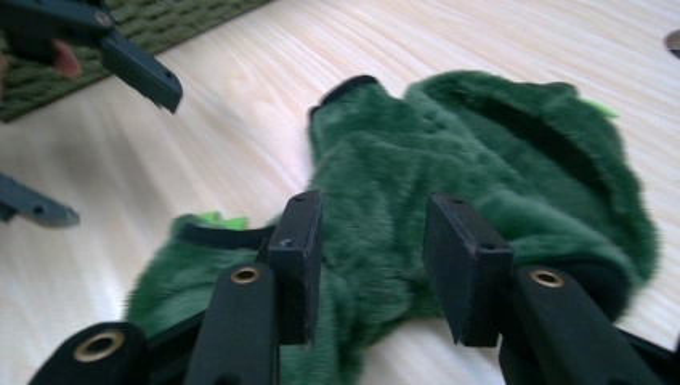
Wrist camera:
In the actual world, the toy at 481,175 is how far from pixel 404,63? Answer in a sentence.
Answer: The direct distance between the toy at 481,175 and pixel 404,63 works out to 160 mm.
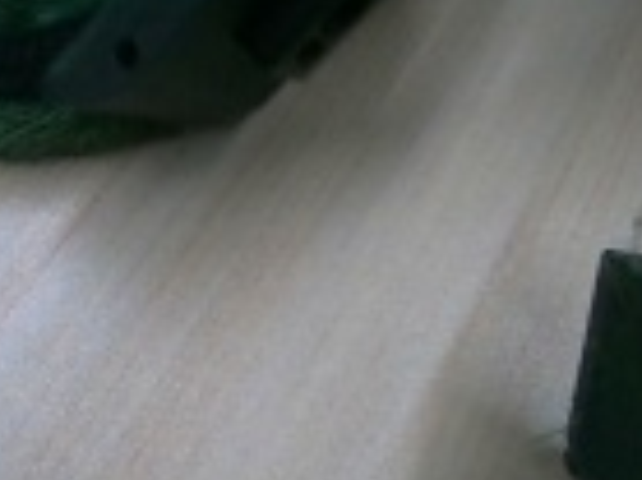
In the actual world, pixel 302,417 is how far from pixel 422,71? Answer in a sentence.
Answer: The direct distance between pixel 302,417 and pixel 422,71 works out to 49 mm.
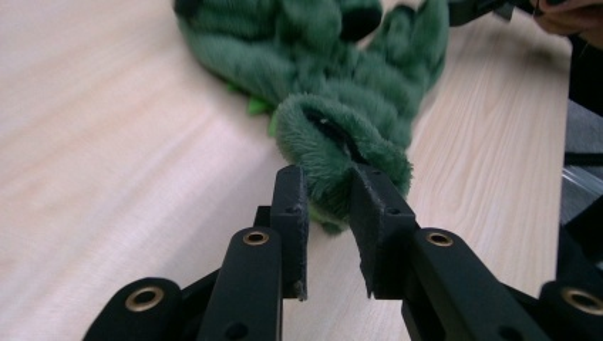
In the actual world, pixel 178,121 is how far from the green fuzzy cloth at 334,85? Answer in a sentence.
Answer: The direct distance between pixel 178,121 and the green fuzzy cloth at 334,85 works out to 93 mm.
